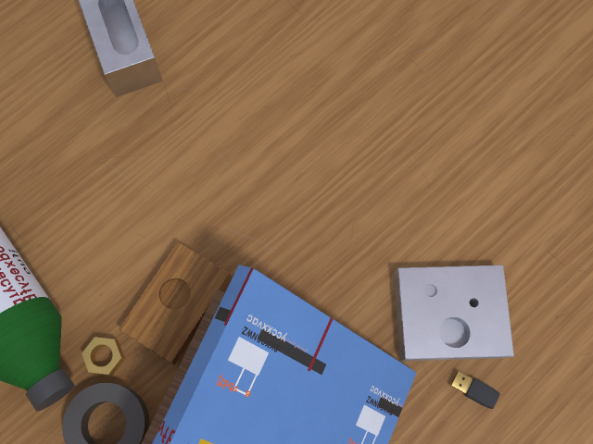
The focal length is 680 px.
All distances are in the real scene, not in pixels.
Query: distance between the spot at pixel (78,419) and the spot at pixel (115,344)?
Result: 58 mm
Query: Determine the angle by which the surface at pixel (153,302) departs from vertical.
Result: 90 degrees
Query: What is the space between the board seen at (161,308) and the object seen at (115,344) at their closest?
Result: 8 mm
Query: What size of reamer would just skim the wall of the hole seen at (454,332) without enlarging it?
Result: 22 mm
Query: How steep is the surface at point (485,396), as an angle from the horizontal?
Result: 1 degree
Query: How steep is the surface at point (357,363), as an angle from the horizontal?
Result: 44 degrees
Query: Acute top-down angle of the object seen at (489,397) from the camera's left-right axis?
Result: 29 degrees
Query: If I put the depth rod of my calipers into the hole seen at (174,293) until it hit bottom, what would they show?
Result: 6 mm
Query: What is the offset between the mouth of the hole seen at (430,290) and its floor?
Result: 3 mm
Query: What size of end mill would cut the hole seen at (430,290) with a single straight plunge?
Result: 10 mm
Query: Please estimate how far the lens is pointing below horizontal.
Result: 75 degrees
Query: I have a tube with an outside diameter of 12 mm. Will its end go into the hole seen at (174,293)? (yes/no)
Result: yes
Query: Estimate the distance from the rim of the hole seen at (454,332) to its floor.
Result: 11 mm
